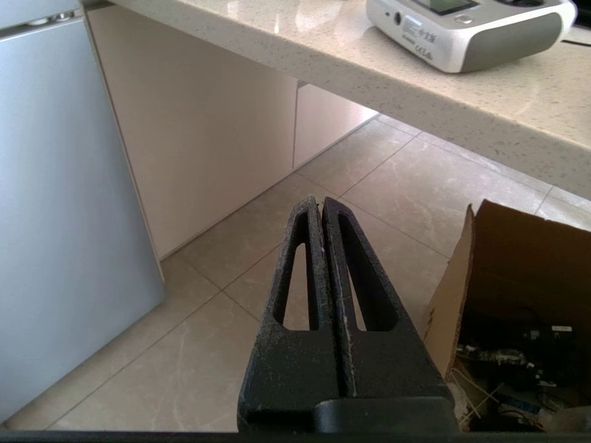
[INFO] farthest of the cardboard box at (555,319) and the point at (267,261): The point at (267,261)
[INFO] depth to the point at (145,98): 87 centimeters
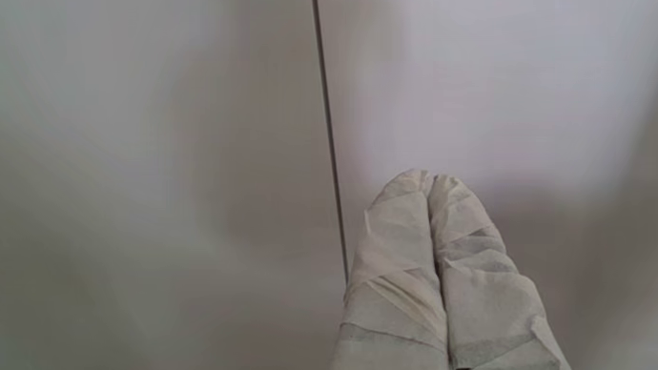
[INFO] farthest of the point at (105,311) and the point at (602,165): The point at (105,311)
[INFO] depth to the point at (113,343): 83 centimeters
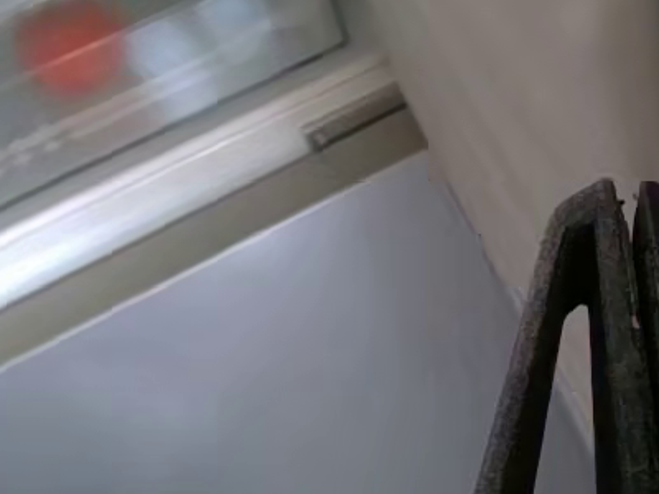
[INFO] depth to the point at (420,404): 88 centimeters
